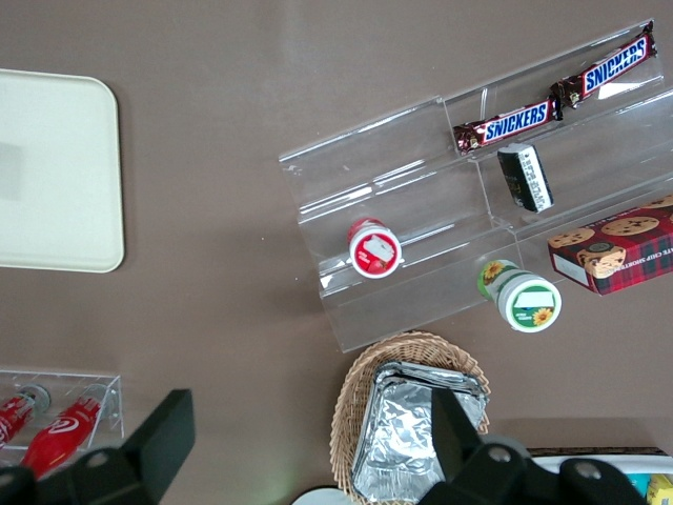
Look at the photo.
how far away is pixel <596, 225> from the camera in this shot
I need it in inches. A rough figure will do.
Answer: 17in
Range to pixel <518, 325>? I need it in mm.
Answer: 369mm
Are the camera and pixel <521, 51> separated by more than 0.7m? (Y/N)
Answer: N
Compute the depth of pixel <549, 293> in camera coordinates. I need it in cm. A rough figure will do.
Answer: 36cm
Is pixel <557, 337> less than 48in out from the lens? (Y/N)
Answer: Y
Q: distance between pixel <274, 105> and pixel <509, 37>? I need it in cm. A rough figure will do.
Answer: 31cm
